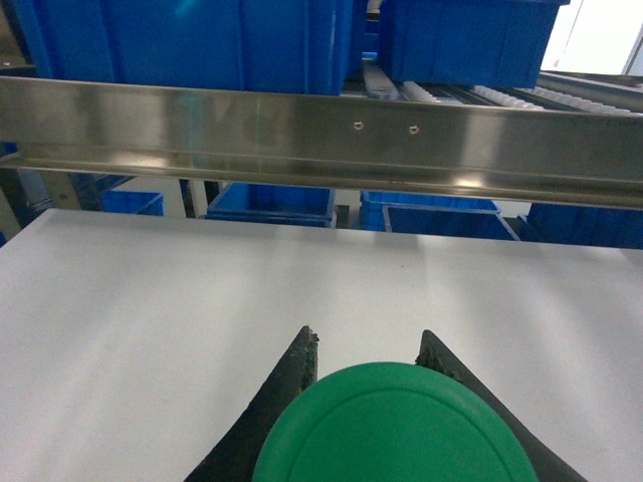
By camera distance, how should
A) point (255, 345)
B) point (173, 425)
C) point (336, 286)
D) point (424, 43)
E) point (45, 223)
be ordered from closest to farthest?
point (173, 425) < point (255, 345) < point (336, 286) < point (45, 223) < point (424, 43)

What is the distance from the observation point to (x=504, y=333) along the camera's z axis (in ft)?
1.336

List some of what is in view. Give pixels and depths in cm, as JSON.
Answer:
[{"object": "white table", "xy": [152, 302], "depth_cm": 42.5}, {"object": "green button", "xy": [394, 427], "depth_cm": 6.0}]

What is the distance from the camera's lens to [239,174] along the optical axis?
1.533ft

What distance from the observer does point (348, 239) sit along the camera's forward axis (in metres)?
0.526

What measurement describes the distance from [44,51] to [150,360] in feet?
1.100

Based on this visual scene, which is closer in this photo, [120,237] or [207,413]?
[207,413]

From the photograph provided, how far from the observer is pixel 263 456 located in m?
0.060

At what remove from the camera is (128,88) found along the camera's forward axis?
1.362ft

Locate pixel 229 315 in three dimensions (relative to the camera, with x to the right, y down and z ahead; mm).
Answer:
(-102, 67, 413)

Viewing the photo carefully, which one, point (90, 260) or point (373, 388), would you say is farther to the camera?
point (90, 260)

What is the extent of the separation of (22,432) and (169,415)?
0.110m

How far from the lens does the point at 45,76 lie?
17.07 inches

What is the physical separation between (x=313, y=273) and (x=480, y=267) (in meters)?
0.205

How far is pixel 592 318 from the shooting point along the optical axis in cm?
43.2

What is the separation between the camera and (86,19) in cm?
39.8

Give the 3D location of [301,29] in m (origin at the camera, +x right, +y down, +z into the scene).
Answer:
(-0.027, -0.220, 0.398)
